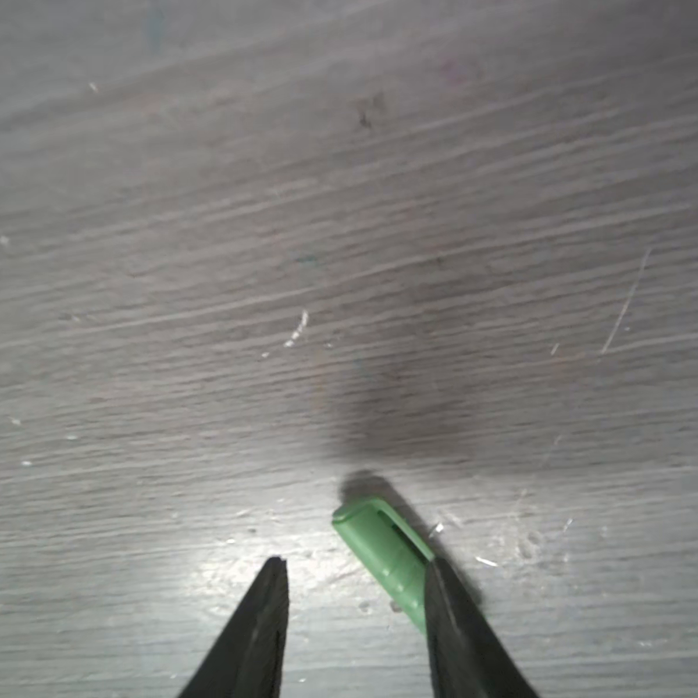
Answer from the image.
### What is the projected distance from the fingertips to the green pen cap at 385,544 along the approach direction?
0.017 m ahead.

